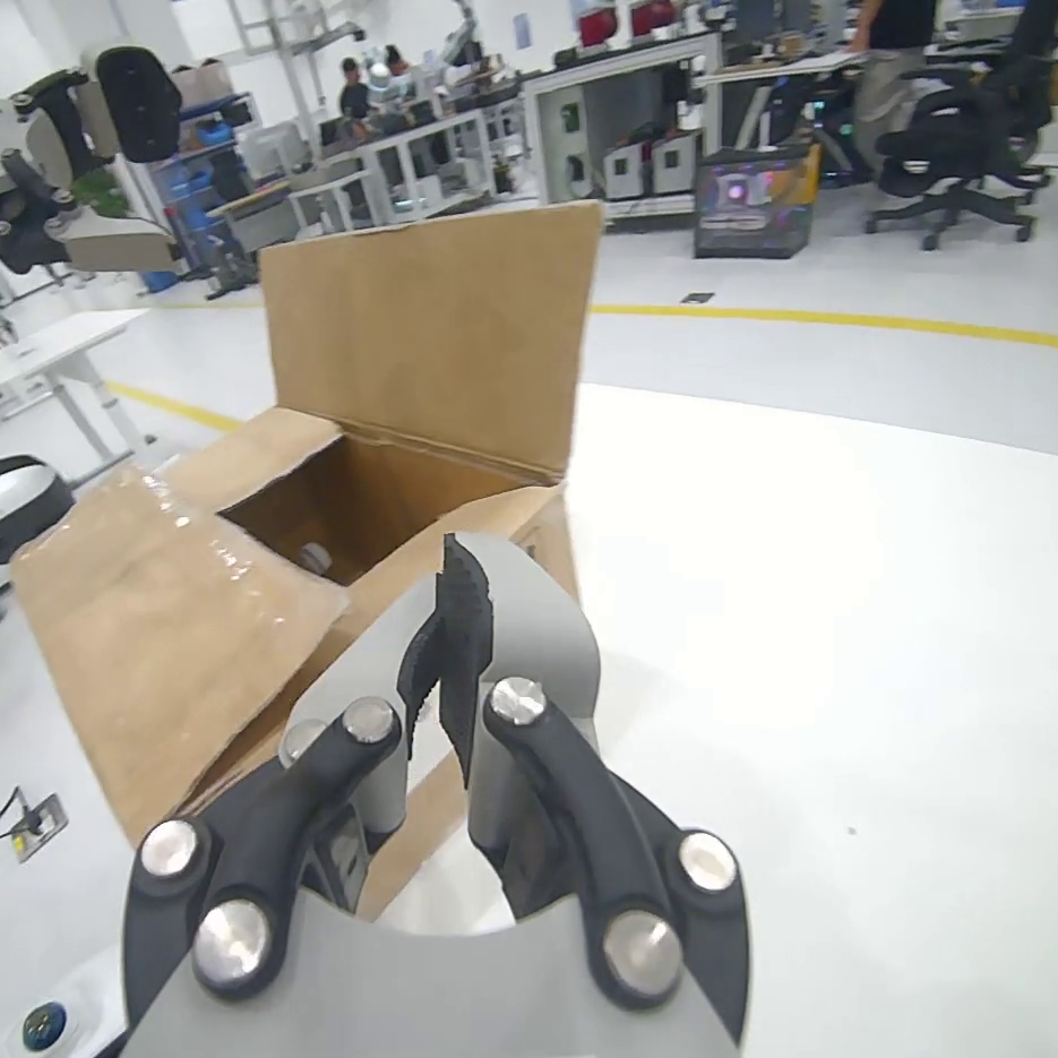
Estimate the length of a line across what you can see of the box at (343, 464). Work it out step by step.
True span ≈ 30.4 cm
Edge pixels: (37, 640), (582, 328)
Span in the image = √((582 − 37)² + (640 − 328)²) = 628 px
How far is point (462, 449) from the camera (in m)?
0.315
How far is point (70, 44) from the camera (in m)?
3.437
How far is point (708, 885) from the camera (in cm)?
6.5
